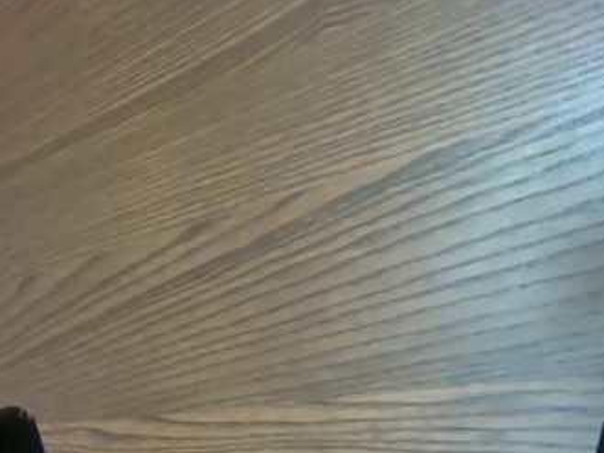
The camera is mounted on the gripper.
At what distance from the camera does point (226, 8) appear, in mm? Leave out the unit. 359
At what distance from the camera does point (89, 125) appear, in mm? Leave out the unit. 429
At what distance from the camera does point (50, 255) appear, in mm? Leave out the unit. 462
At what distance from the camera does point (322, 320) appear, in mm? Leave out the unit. 342
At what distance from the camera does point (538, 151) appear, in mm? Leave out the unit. 275
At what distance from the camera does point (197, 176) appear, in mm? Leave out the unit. 381
